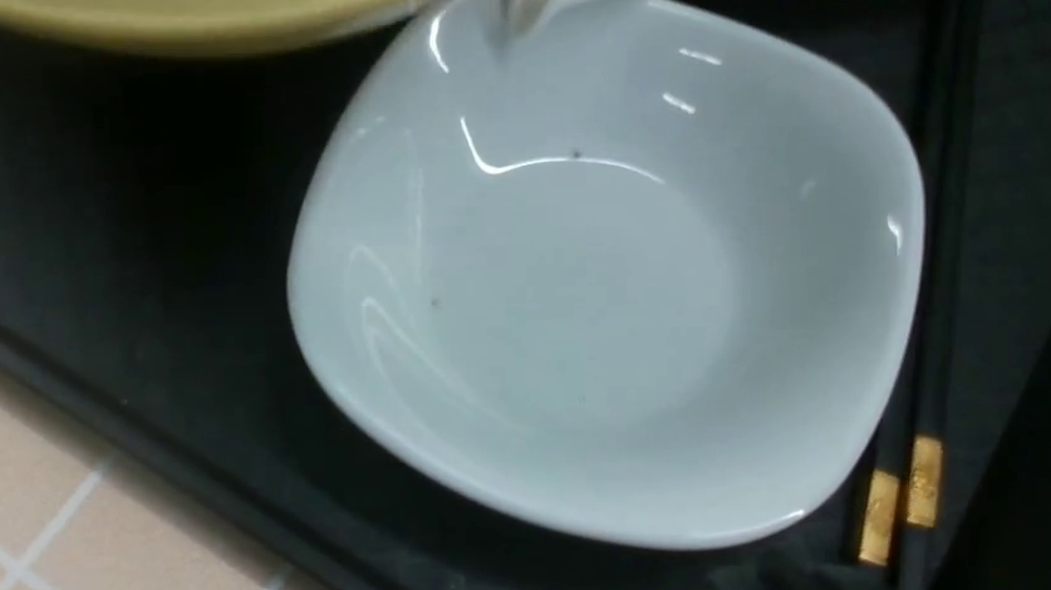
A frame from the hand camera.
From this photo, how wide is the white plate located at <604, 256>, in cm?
around 12.6 cm
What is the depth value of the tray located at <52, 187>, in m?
around 0.278 m
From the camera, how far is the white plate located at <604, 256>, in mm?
around 263 mm
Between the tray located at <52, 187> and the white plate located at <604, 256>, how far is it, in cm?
around 13.4 cm
